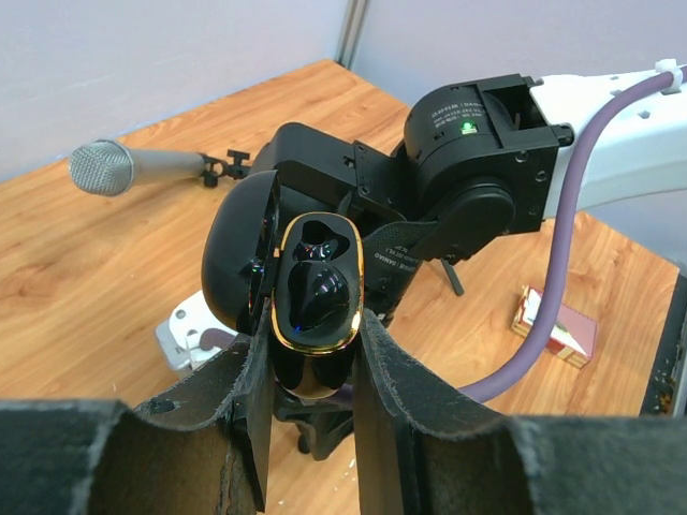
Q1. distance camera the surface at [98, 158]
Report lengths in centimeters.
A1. Roughly 36.8 centimetres.

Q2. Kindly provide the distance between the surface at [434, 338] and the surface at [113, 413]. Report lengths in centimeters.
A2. Around 50.8 centimetres.

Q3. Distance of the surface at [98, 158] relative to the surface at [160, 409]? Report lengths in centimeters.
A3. Straight line: 35.8 centimetres.

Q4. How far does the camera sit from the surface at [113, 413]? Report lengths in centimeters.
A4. Close to 3.3 centimetres.

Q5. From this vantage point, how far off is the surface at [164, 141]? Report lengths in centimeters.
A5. It's 63.0 centimetres away.

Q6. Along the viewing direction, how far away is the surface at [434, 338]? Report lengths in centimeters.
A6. That's 52.1 centimetres.

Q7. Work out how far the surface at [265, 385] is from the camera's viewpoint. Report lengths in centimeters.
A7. Approximately 9.8 centimetres.

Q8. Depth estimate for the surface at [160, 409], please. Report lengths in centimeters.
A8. 7.1 centimetres from the camera.

